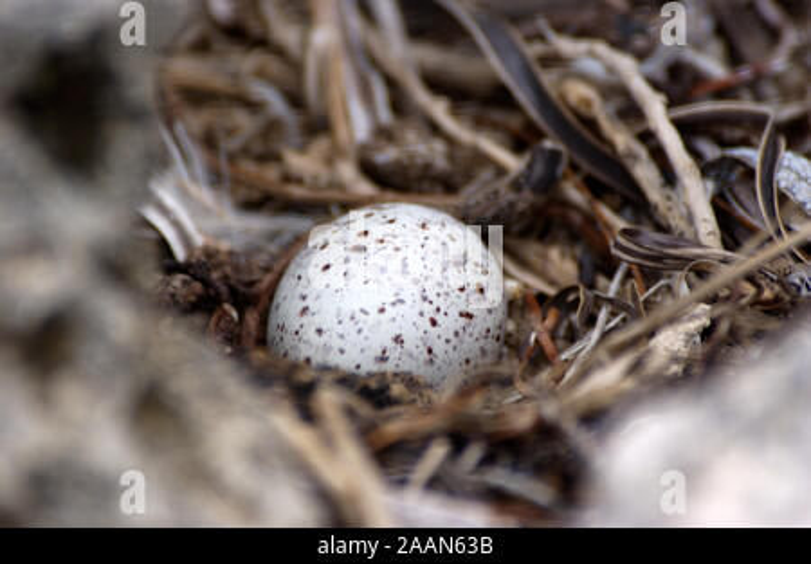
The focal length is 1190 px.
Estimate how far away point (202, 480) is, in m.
0.123
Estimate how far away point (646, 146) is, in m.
0.185
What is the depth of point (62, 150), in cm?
12.1
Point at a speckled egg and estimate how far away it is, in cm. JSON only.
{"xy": [391, 296], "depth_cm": 15.7}
